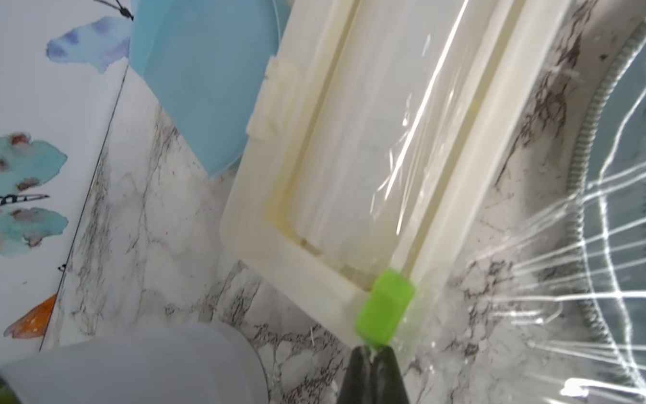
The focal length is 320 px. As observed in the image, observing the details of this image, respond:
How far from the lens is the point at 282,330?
0.231 m

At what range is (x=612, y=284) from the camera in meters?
0.127

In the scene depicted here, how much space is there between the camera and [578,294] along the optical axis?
0.444 ft

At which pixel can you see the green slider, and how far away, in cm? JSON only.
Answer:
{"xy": [385, 306], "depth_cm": 9.0}

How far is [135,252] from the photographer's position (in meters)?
0.318

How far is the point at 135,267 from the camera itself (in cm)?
31.8

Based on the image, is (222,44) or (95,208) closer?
(222,44)

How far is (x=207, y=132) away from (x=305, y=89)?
0.155 meters

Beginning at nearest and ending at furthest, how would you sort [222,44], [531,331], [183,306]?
1. [531,331]
2. [222,44]
3. [183,306]

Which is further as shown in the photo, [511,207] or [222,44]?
[222,44]

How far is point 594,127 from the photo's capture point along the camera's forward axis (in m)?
0.126

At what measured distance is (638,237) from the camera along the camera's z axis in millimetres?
120

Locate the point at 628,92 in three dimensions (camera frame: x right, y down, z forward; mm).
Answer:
(130, -44, 119)

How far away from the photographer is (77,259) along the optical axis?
1.228 feet

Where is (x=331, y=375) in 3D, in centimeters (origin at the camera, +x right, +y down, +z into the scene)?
(0.7, 10.1, 21.1)

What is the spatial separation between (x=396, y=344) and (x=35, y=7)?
35.8 cm

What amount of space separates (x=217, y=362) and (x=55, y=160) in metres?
0.273

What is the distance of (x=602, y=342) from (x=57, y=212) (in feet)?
1.554
